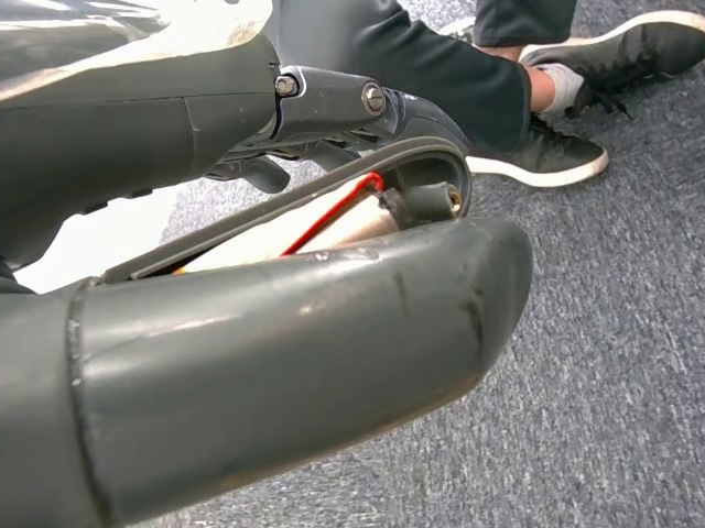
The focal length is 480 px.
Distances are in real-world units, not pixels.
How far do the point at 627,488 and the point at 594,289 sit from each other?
24.8cm

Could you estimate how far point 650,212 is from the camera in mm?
661

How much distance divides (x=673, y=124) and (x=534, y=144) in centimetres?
18.9

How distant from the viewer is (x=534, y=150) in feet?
2.522

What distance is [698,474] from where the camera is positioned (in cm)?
50.1

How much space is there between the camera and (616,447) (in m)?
0.553

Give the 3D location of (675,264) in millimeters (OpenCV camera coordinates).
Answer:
(408, 1, 611)

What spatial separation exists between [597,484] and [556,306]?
230 mm

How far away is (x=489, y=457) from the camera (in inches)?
24.80

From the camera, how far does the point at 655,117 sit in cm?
72.6

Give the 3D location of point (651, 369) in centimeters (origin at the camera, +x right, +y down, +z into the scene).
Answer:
(35.2, 12.4, 57.0)

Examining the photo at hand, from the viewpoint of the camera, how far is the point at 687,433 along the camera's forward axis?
1.712ft

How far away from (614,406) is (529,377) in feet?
0.345

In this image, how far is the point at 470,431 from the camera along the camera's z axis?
66.0 cm

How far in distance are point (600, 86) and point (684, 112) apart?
124 millimetres

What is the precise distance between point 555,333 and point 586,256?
12.3 cm

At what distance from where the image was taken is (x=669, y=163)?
68.0 cm

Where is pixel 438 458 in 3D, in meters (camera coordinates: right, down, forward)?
(0.121, 0.272, 0.670)
